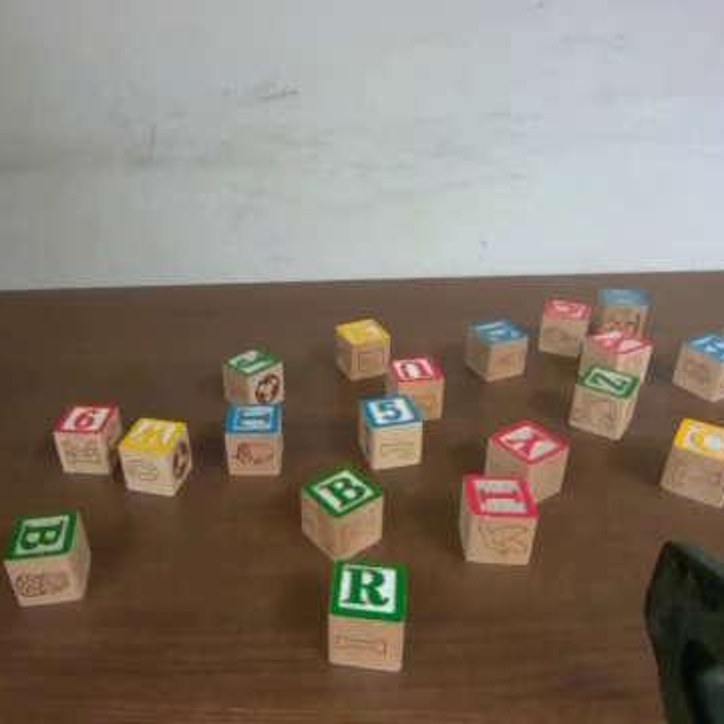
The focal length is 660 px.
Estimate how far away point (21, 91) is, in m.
0.548
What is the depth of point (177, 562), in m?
0.325
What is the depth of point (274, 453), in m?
0.370
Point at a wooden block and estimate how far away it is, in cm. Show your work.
Location: (47, 560)
Edge pixels: (41, 516), (53, 602)
Apparent span = sqrt((53 - 41)^2 + (602 - 516)^2) = 87 px
Actual span ≈ 4.0 cm
Distance from the camera = focal length * actual span / apparent span = 660 * 4.0 / 87 = 30.3 cm
